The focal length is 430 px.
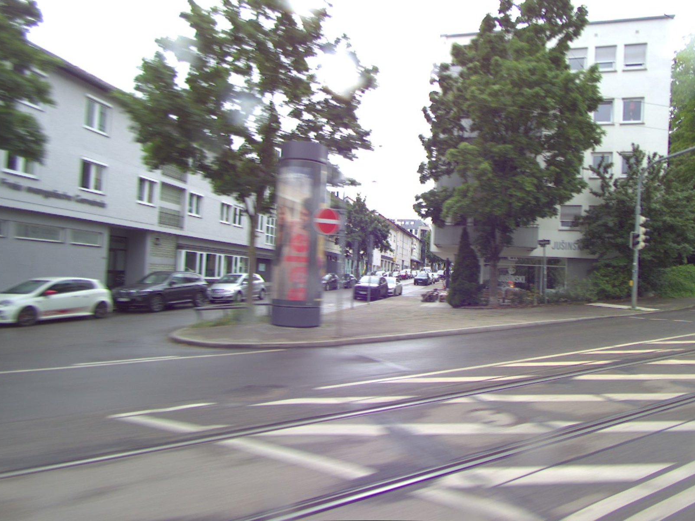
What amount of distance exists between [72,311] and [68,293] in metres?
0.63

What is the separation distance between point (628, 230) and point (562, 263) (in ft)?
13.5

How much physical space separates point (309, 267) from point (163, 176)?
689 inches

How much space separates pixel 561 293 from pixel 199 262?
22.4 m

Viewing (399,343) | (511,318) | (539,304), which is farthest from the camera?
(539,304)

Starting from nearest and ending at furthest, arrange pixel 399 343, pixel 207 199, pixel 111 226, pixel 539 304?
pixel 399 343 → pixel 539 304 → pixel 111 226 → pixel 207 199

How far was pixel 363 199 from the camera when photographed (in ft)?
168

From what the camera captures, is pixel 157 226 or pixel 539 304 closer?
pixel 539 304

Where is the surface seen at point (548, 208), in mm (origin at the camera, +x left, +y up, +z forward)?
(-9308, 2303, 19209)

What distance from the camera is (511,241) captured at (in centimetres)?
2137

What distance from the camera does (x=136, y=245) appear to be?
24.9 metres

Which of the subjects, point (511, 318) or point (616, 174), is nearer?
point (511, 318)

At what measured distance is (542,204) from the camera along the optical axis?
19.8 meters

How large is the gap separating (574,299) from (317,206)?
13.7 meters

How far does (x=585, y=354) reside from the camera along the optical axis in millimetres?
7689

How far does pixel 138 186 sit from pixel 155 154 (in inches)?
521

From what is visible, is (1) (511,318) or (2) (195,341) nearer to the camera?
(2) (195,341)

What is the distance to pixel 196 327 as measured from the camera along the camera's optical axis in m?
12.2

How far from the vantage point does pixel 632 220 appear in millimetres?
16358

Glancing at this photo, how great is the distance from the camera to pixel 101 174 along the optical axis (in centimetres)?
2155

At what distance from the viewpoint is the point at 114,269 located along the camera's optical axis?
24552 millimetres

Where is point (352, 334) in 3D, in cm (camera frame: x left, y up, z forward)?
(-14, -166, 990)

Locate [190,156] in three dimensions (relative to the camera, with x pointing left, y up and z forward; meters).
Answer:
(5.29, 3.38, 14.86)
